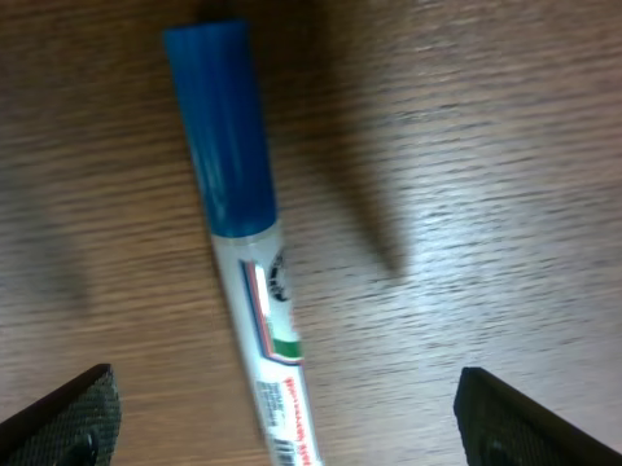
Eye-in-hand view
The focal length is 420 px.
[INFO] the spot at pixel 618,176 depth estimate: 0.10 m.
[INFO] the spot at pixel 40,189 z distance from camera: 0.09 m.
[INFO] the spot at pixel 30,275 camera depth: 0.10 m.
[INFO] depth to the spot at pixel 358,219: 0.10 m.
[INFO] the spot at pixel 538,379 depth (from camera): 0.14 m.
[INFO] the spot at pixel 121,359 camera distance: 0.12 m.
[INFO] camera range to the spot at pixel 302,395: 0.11 m.
